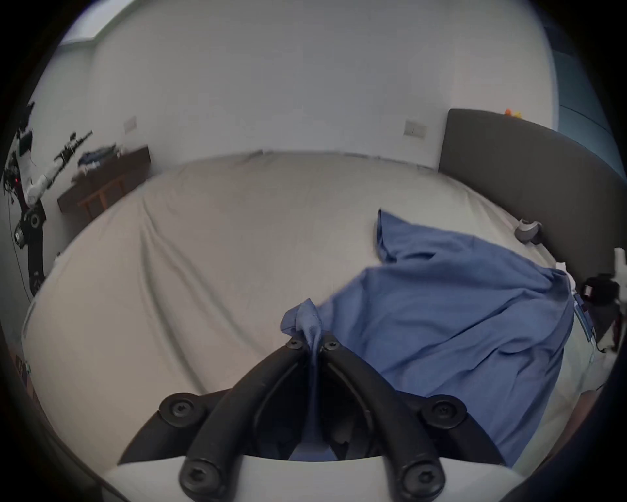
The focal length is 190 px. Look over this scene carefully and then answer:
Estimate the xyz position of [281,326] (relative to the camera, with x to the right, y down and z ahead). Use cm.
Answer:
(-3.9, 8.7, 20.6)

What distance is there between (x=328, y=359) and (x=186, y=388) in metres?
0.180

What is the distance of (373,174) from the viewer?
778 mm

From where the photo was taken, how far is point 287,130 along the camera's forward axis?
1.019m

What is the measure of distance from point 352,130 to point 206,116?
0.984 metres

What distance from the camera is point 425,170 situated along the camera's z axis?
3.543ft

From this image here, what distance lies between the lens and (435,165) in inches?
44.57

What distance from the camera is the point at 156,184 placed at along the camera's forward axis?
0.718 metres

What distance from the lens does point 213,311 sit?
215mm

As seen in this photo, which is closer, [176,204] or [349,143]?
[176,204]

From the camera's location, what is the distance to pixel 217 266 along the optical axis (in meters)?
0.282

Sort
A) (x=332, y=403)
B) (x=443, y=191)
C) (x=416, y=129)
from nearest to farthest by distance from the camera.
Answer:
(x=332, y=403) → (x=443, y=191) → (x=416, y=129)

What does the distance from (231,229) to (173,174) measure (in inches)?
36.04

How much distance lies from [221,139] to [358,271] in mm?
1277

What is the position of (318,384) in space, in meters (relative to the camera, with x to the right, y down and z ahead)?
(0.003, 0.073, 0.086)

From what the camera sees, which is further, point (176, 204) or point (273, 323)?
point (176, 204)

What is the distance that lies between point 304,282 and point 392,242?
18.2cm

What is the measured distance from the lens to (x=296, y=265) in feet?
0.958

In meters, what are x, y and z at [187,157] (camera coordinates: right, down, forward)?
(-0.928, -0.694, 1.050)

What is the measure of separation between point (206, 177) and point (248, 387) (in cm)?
88.6

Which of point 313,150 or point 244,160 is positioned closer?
point 244,160

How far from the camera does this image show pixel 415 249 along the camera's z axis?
0.288 m

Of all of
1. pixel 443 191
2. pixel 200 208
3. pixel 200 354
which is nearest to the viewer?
pixel 200 354
